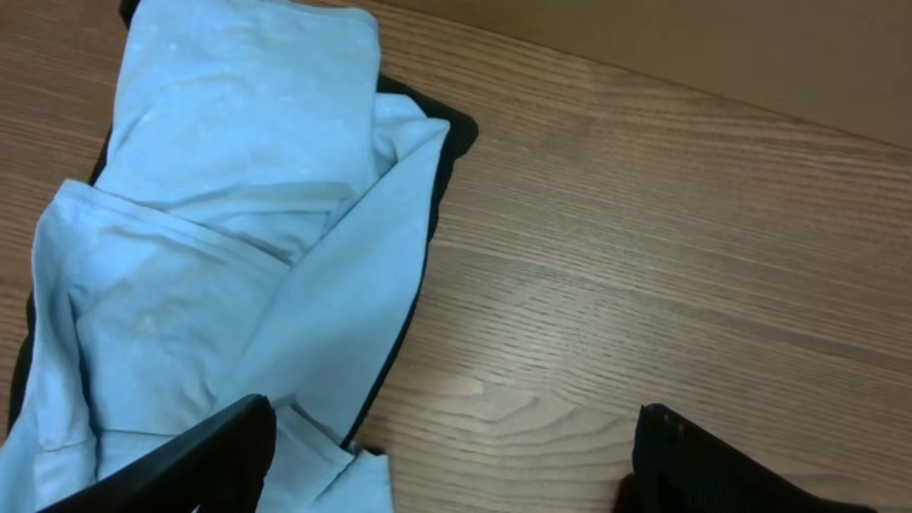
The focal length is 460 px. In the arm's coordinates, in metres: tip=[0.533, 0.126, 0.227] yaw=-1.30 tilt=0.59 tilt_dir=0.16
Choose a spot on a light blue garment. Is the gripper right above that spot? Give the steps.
Light blue garment: at (225, 264)
Going straight down, the gripper lands at: (430, 349)
Offset right in the image ≈ -0.128 m
Offset up in the image ≈ 0.054 m
Image right, in the arm's axes = (cos(yaw), sin(yaw)) = (cos(-1.30), sin(-1.30)) = (0.267, -0.964)
Image up, in the arm's axes = (-sin(yaw), cos(yaw)) = (0.964, 0.267)
Move = offset right * image right + offset up * image up = -0.128 * (0.267, -0.964) + 0.054 * (0.964, 0.267) = (0.018, 0.138) m
Target = tip + move = (0.533, 0.126) + (0.018, 0.138) = (0.551, 0.264) m
Distance to move = sqrt(0.018^2 + 0.138^2) = 0.139 m
Lined up (within 0.02 m)? 0.139 >= 0.02, so no
